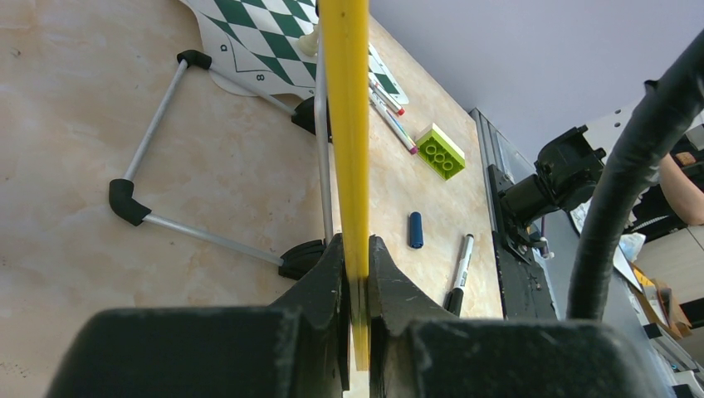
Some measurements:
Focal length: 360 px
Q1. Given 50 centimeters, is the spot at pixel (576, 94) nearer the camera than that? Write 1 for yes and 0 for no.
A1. 0

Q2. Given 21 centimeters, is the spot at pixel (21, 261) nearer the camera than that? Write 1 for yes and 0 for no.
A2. 1

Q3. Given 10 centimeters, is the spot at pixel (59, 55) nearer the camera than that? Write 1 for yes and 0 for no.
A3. 0

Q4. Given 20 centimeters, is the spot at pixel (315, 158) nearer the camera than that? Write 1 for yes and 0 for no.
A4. 0

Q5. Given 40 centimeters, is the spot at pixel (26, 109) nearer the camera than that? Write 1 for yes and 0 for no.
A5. 1

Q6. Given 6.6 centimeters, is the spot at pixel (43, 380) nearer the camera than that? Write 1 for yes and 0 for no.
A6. 1

